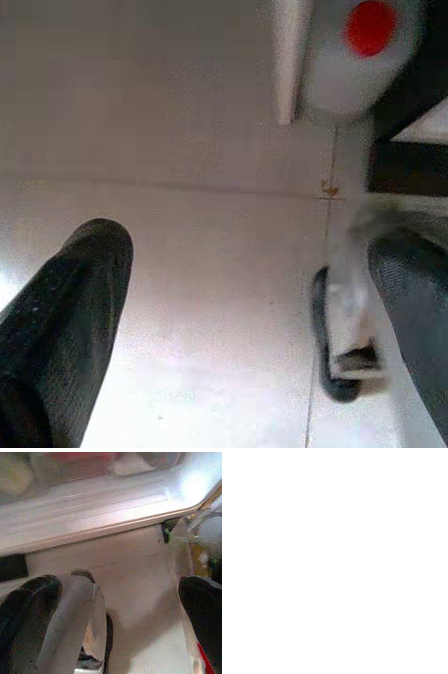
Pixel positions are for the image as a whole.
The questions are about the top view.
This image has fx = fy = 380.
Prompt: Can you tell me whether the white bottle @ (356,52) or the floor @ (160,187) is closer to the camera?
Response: the white bottle

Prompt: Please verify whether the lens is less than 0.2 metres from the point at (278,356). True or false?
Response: false

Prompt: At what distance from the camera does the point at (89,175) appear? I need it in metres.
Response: approximately 0.580 metres

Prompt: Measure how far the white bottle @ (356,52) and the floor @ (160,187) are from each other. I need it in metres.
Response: approximately 0.339 metres

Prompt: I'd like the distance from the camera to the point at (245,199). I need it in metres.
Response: approximately 0.555 metres

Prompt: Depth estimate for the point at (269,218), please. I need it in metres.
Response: approximately 0.552 metres

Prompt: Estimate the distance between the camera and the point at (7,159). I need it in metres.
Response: approximately 0.597 metres

